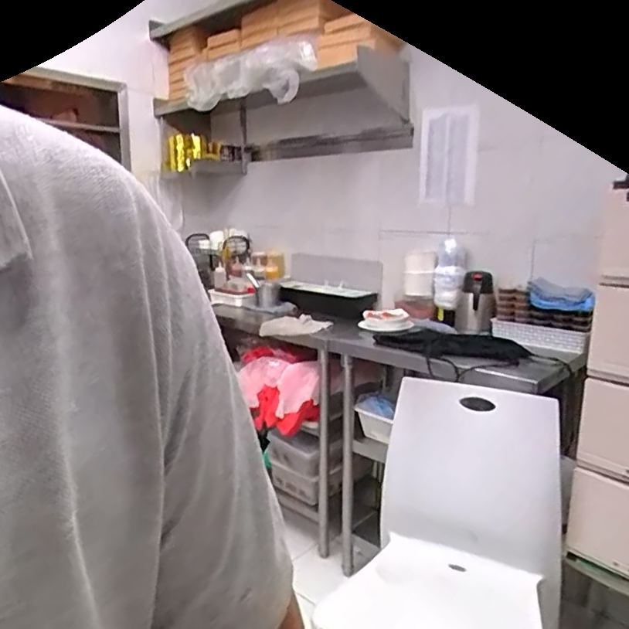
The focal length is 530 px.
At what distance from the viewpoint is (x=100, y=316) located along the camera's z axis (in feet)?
0.603

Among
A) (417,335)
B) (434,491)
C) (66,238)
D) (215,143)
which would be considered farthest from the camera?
(215,143)

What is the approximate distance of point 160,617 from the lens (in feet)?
0.773

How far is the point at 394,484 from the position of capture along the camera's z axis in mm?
1360

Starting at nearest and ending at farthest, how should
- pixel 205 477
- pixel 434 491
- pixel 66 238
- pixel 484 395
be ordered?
pixel 66 238 < pixel 205 477 < pixel 484 395 < pixel 434 491

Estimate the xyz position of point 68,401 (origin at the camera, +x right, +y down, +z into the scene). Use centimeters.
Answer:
(-7.7, 2.7, 16.6)

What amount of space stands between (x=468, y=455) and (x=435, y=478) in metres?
0.121

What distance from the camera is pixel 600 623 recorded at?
1449 mm

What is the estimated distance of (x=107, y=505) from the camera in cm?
18.2

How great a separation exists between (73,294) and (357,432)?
58.38 inches

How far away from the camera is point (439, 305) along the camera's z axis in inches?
64.16

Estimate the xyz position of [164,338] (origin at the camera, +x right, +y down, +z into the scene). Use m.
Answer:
(-0.056, 0.009, 0.198)

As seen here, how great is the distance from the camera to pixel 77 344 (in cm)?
17.5

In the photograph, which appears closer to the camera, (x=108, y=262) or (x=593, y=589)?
(x=108, y=262)

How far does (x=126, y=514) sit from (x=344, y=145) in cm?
199.5

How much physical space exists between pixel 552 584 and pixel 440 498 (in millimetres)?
291

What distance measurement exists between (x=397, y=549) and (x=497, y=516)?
24.2 cm

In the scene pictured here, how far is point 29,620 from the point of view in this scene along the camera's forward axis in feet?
0.490

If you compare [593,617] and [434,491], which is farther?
[593,617]

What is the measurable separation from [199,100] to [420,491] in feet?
4.862

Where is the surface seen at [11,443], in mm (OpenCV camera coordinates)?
(-88, 37, 153)

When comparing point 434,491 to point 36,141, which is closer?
point 36,141

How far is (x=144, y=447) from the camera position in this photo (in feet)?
0.623
